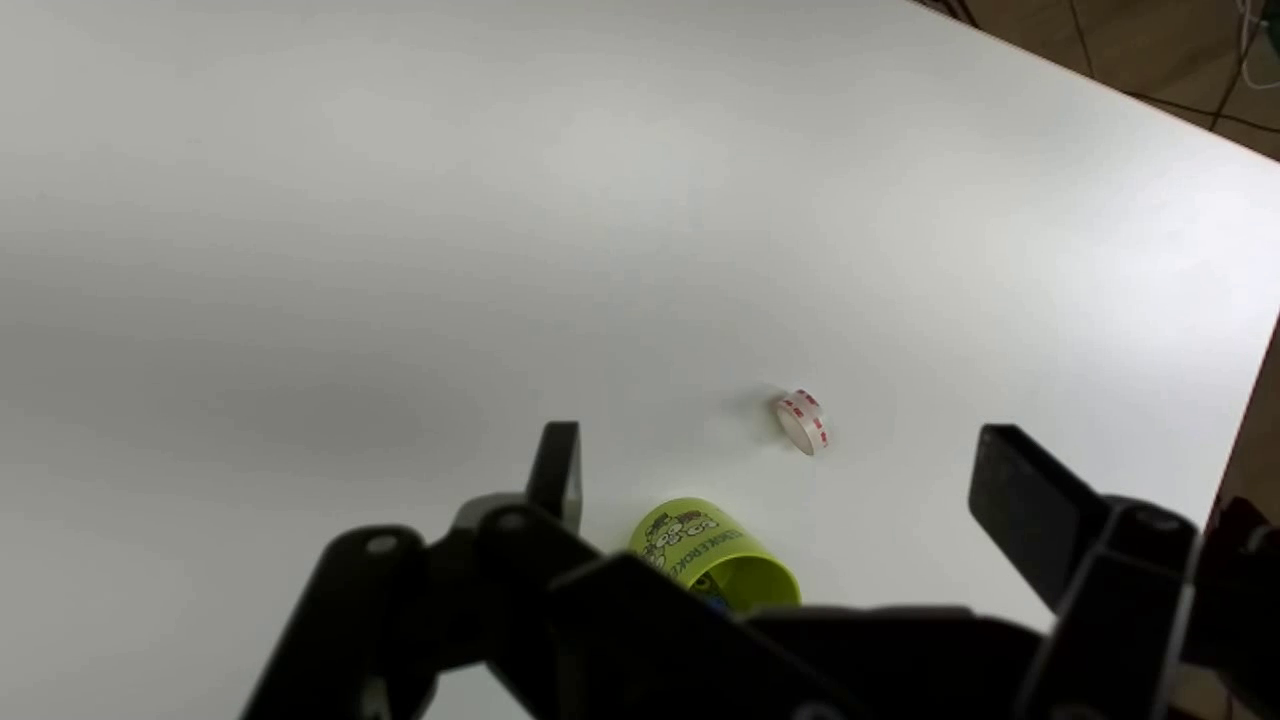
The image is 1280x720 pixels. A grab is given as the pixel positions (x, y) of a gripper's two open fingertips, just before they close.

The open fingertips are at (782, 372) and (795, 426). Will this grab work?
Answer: No

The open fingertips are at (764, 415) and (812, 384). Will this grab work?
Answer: Yes

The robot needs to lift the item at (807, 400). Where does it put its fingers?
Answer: [[761, 444], [832, 398]]

